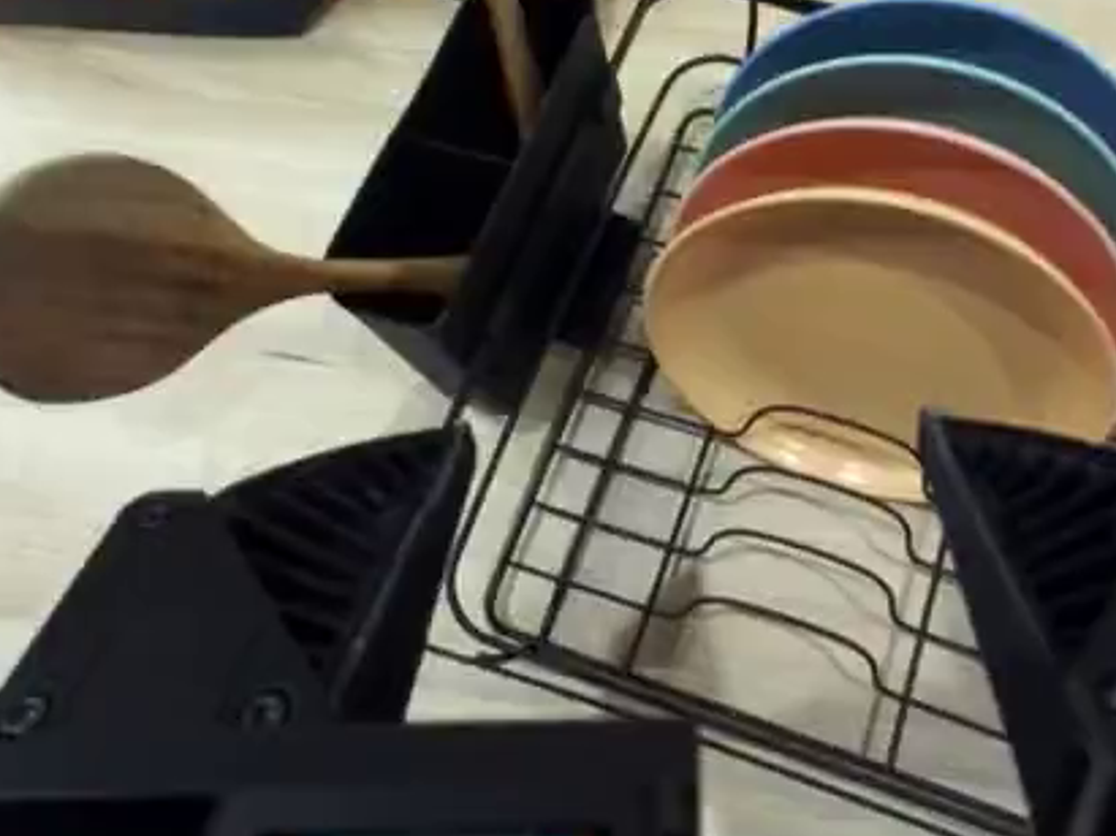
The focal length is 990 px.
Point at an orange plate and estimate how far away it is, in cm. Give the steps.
Position in the image: (848, 302)
Opposite edges: (651, 270), (1110, 412)
Size in pixels = √((1110 - 651)² + (412 - 270)²) = 480 px
Real size ≈ 17.2 cm
Distance from the camera = focal length × real size / size in pixels = 990 × 17.2 / 480 = 35.5 cm
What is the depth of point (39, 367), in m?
0.266
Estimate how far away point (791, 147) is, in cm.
33.2
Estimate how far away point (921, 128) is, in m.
0.312
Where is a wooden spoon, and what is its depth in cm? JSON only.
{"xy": [107, 267], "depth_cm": 27.8}
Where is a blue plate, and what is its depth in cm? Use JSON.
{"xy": [957, 31], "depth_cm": 33.4}
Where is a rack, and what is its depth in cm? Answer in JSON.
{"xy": [824, 674], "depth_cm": 41.7}
